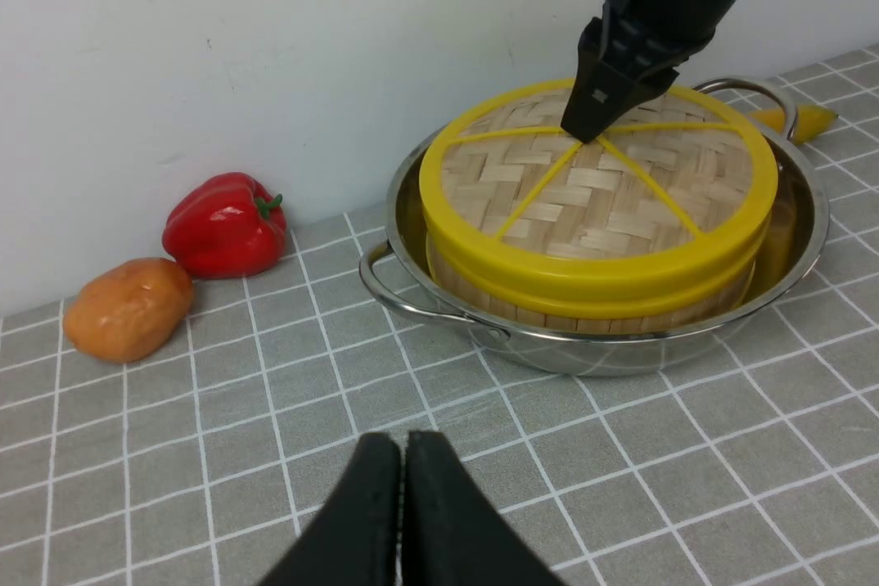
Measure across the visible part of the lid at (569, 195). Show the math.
True span ~ 20.3 cm
Opposite edges: (422, 197), (774, 194)
Span in pixels = sqrt((774 - 422)**2 + (197 - 194)**2) = 352 px
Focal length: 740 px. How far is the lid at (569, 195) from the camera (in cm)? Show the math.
Depth = focal length * true span / span in pixels = 740 * 20.3 / 352 = 42.7 cm
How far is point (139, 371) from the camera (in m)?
0.517
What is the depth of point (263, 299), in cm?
55.5
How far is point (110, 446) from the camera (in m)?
0.471
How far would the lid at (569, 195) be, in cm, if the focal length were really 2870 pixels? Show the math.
Depth = focal length * true span / span in pixels = 2870 * 20.3 / 352 = 165.5 cm
